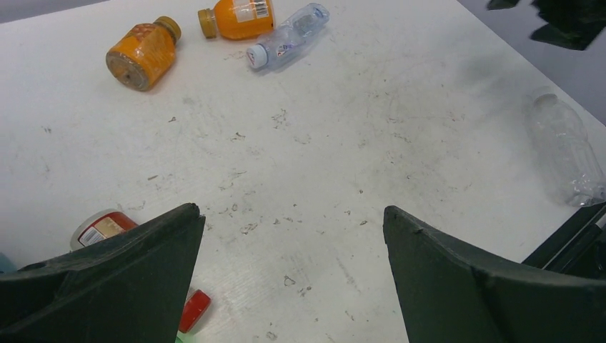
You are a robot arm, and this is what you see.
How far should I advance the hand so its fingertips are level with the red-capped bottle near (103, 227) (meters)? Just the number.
0.069

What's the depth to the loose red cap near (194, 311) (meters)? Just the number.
0.299

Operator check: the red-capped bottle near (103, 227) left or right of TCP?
left

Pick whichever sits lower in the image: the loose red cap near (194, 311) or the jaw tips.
the loose red cap near (194, 311)

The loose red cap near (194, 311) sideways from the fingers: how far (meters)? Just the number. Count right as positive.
-0.099

